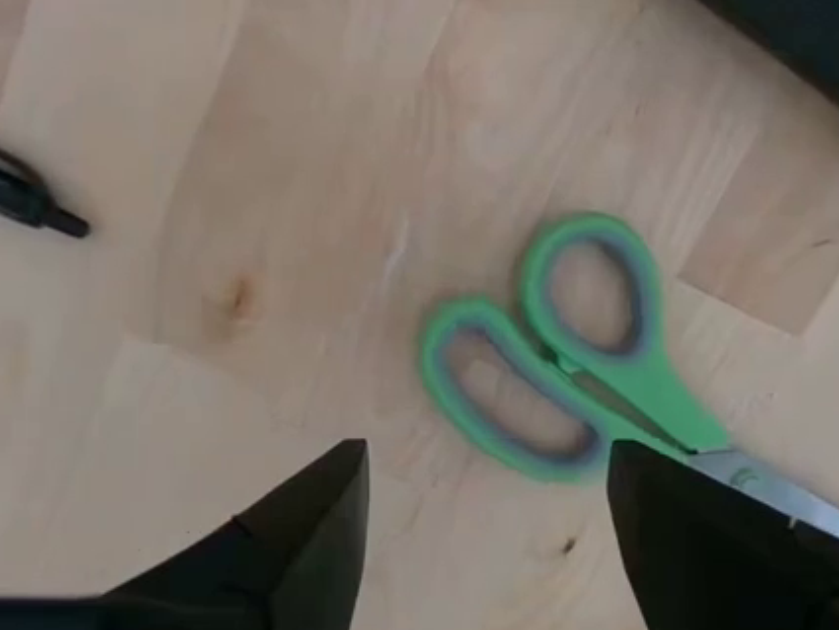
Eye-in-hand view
Question: What lateral offset separates the green-handled scissors @ (551, 372) from the gripper's fingertips? No need to be exact. Tell me briefly.
Answer: Roughly 1 in right for the green-handled scissors @ (551, 372).

Question: How far ahead of your fingertips is the green-handled scissors @ (551, 372), counting only the way the gripper faces? No need to be exact. Tell me briefly.
Answer: 3 in or so.

